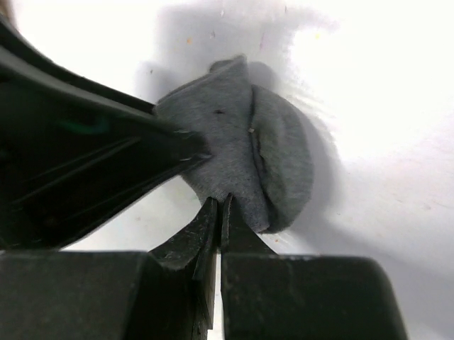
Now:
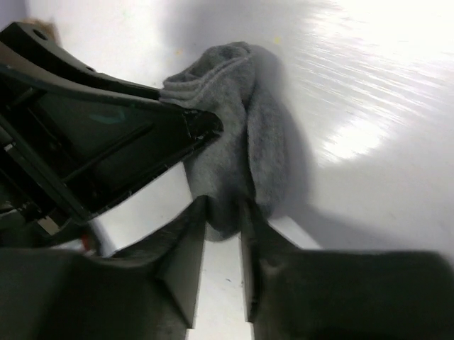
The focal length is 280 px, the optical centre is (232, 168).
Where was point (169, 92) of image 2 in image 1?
moved
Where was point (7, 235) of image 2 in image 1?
out of view
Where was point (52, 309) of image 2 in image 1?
on the gripper
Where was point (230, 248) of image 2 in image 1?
hidden
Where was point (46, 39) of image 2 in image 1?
moved
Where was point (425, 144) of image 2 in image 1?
out of view
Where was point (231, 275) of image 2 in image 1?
hidden
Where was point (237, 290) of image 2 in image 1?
hidden
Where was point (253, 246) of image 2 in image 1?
on the gripper
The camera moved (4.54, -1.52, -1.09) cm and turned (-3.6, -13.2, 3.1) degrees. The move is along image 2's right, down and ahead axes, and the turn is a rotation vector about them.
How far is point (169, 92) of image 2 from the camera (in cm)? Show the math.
In image 1: it moved, so can't triangulate
Estimated depth ~ 14.3 cm
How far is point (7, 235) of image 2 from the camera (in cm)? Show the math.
In image 1: out of view, so can't triangulate
Estimated depth ~ 42.8 cm
